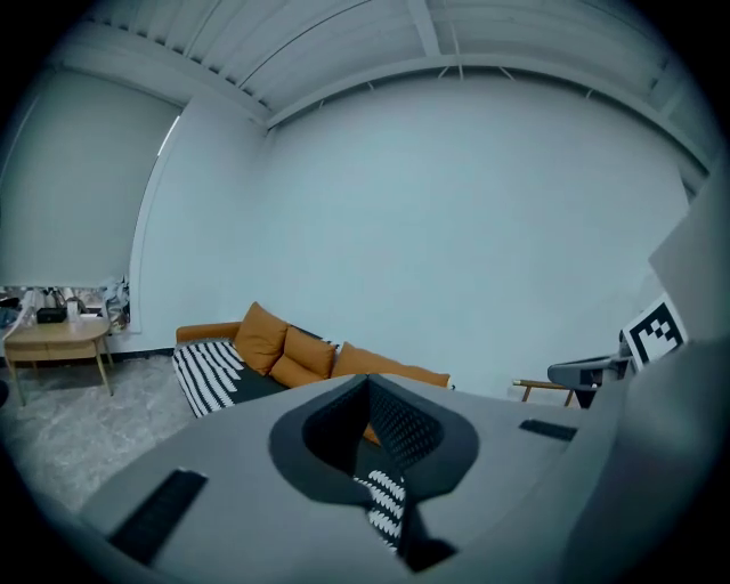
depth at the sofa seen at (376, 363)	73.0 cm
